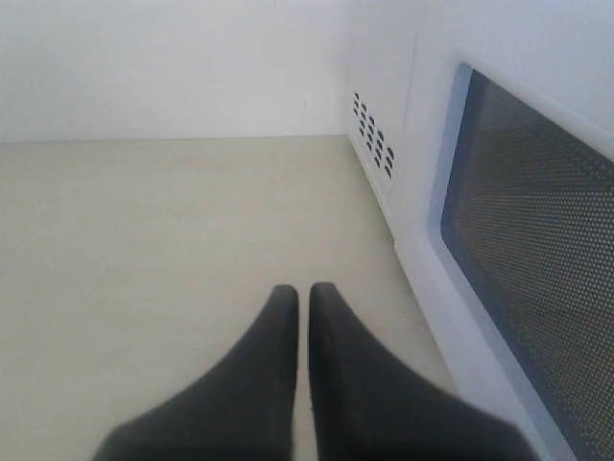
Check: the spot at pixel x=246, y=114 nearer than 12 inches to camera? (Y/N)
N
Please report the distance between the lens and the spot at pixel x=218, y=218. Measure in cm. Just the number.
45.3
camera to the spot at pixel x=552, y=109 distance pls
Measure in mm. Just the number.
195
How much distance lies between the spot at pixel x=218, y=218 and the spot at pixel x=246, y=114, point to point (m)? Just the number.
0.166
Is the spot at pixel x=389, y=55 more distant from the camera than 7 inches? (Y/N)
Y
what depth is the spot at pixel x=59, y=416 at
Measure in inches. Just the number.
11.2
